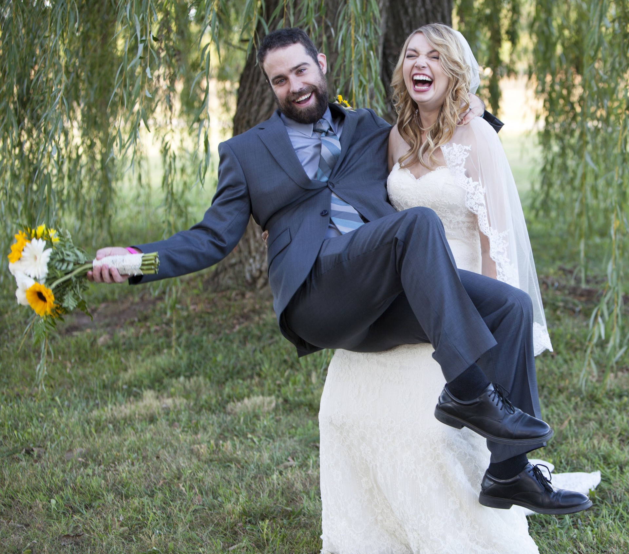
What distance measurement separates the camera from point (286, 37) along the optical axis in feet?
8.13

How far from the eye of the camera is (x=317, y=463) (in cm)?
313

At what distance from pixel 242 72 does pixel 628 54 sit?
2.74 m

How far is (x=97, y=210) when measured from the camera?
459 cm

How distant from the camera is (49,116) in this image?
2.89 m

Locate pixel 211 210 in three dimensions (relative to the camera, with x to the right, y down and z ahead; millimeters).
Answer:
(-368, -238, 2299)

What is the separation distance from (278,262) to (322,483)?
0.92m

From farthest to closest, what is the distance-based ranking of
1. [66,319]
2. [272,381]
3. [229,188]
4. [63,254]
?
[66,319]
[272,381]
[229,188]
[63,254]

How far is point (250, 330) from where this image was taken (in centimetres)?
463

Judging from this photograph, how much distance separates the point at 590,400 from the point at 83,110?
3.45 m

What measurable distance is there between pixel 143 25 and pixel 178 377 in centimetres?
218

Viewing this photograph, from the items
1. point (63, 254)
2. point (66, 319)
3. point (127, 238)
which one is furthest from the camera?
point (127, 238)

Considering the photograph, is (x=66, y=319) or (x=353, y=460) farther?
(x=66, y=319)

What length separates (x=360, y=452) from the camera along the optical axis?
246 centimetres

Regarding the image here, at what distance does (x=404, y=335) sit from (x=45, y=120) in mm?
1942

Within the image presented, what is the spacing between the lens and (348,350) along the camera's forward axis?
253 centimetres

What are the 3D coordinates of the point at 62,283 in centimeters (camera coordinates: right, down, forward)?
(-77, 2, 197)

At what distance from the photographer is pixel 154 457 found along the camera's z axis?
125 inches

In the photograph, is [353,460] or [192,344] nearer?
[353,460]

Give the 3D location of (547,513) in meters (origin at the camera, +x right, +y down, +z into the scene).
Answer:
(0.76, 0.77, 2.10)

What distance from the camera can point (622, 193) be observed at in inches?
131

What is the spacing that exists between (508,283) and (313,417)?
1677 millimetres
